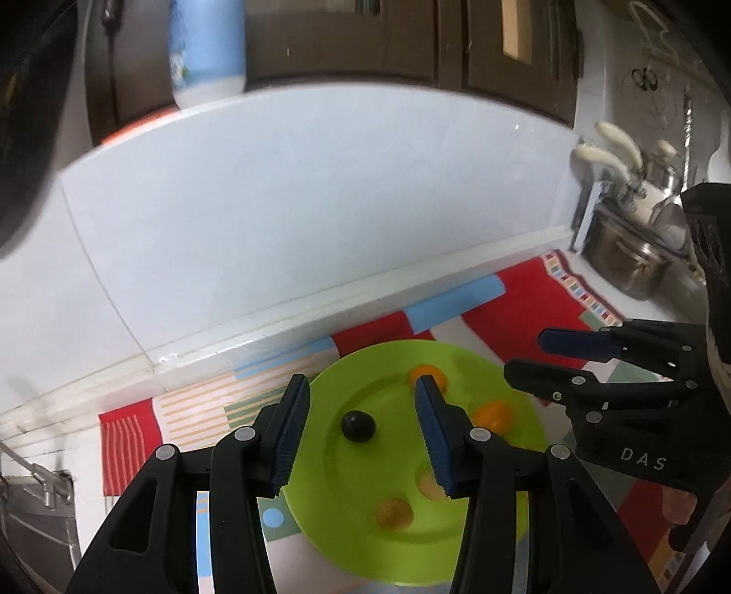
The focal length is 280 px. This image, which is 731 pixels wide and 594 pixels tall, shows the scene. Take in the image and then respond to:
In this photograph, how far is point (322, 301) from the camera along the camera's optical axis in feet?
0.90

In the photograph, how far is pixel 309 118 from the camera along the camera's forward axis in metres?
0.16

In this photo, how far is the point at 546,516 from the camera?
0.151 feet

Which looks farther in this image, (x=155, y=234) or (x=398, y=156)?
(x=398, y=156)

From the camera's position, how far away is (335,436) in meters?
0.21

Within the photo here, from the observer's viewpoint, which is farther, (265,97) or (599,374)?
(599,374)

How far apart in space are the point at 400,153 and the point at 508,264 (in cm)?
24.8

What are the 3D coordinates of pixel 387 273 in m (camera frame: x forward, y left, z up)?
(0.296, -0.027, 0.039)

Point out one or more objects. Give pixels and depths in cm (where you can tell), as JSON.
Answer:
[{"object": "small dark fruit", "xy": [357, 426], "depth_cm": 20.2}, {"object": "shiny metal pot", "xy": [626, 256]}]

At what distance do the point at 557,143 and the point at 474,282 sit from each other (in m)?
0.26

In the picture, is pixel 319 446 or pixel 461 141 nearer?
pixel 319 446

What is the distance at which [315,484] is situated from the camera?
0.18 metres

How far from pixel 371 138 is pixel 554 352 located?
0.21 metres

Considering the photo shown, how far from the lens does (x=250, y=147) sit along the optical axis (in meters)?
0.16

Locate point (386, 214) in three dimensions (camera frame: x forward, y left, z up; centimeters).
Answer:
(24.9, -2.3, 8.8)

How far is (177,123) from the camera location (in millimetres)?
122

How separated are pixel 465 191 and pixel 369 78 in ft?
0.52

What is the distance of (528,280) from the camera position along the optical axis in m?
0.36
